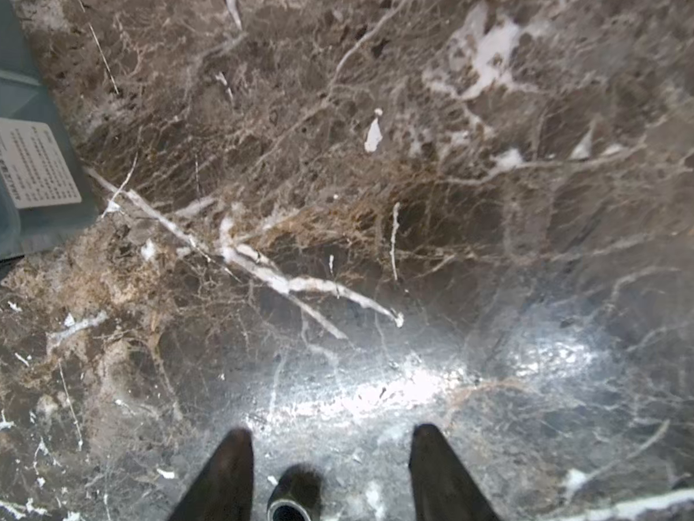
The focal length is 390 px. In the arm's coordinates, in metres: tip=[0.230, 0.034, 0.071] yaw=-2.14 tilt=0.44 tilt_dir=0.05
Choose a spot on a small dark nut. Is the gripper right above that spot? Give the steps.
Small dark nut: at (292, 507)
Where the gripper would land: (376, 345)
Gap right in the image ≈ -0.032 m
Gap up in the image ≈ -0.065 m
Image right, in the arm's axes = (cos(yaw), sin(yaw)) = (cos(-2.14), sin(-2.14)) = (-0.539, -0.842)
Image up, in the arm's axes = (-sin(yaw), cos(yaw)) = (0.842, -0.539)
Move = gap right * image right + gap up * image up = -0.032 * (-0.539, -0.842) + (-0.065) * (0.842, -0.539) = (-0.037, 0.062) m
New position = tip + move = (0.230, 0.034) + (-0.037, 0.062) = (0.193, 0.096) m
Length of the move = sqrt((-0.037)^2 + 0.062^2) = 0.072 m
Lined up (within 0.02 m)? 0.072 >= 0.02, so no
